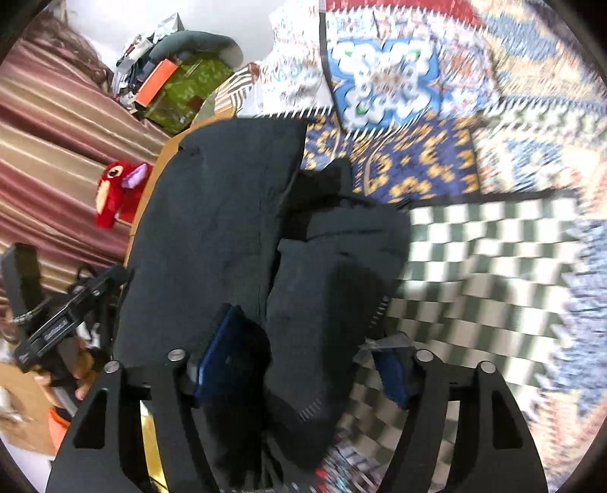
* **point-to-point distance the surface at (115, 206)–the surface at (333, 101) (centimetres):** 90.7
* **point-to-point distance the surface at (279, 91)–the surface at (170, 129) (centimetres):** 135.6
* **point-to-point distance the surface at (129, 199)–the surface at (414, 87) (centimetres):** 98.7
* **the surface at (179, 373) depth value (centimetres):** 6.4
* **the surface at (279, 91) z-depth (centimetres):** 22.5
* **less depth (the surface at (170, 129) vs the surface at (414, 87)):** surface at (414, 87)
